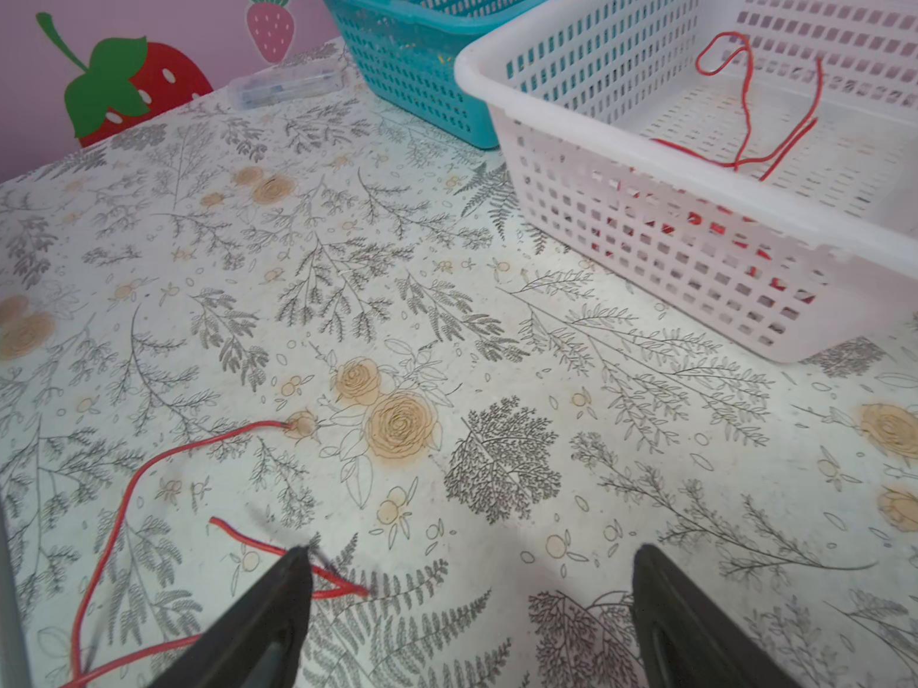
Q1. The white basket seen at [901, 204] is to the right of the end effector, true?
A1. Yep

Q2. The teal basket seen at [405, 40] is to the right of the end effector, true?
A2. Nope

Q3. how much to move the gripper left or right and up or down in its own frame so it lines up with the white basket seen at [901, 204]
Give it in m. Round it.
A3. Move the gripper 0.29 m to the right and 0.05 m up.

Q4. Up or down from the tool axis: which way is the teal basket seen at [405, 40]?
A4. To aim directly at the teal basket seen at [405, 40], the end effector must shift, in its own frame, up.

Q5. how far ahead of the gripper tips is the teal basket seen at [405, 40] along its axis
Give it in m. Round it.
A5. Estimated 0.32 m.

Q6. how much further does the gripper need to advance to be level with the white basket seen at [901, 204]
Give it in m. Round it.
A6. About 0.21 m, forward only.

